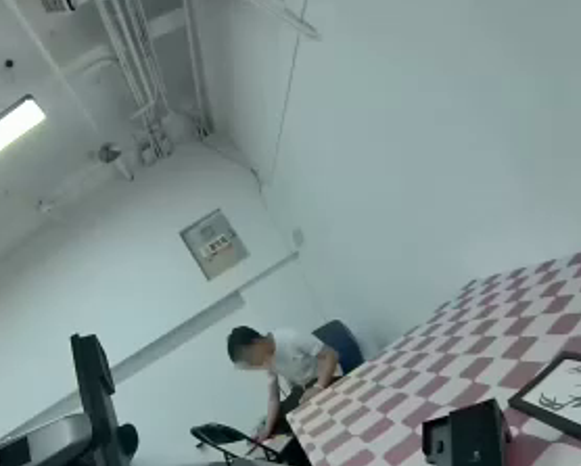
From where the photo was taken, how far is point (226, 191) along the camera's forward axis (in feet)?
10.114

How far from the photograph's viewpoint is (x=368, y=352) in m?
2.676

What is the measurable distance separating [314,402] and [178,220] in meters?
2.326

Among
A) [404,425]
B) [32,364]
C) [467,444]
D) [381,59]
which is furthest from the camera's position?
[32,364]

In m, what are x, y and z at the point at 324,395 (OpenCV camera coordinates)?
(0.141, 0.578, 1.046)

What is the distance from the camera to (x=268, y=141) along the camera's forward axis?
2.465m

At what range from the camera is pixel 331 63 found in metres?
1.436

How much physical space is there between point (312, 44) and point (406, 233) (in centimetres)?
100.0

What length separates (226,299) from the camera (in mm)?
2783

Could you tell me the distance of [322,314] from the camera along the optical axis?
2.882 meters

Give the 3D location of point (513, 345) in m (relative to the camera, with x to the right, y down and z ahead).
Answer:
(0.522, 0.230, 0.643)

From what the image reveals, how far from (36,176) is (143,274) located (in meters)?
1.353

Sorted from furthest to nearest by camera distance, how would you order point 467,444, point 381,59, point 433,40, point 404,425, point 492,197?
point 381,59 > point 492,197 > point 433,40 > point 404,425 > point 467,444

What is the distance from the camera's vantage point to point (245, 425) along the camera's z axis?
2458mm

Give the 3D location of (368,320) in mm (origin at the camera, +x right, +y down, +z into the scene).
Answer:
(656, 696, 2527)

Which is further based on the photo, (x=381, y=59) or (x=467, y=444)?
(x=381, y=59)

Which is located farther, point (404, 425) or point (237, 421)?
point (237, 421)

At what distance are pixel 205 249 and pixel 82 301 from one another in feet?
4.268

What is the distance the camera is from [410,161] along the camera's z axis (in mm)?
1355

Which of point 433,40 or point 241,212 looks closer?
point 433,40

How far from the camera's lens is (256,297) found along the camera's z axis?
283.2 centimetres

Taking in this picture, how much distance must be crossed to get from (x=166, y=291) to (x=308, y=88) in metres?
2.044

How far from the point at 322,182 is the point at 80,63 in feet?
6.152
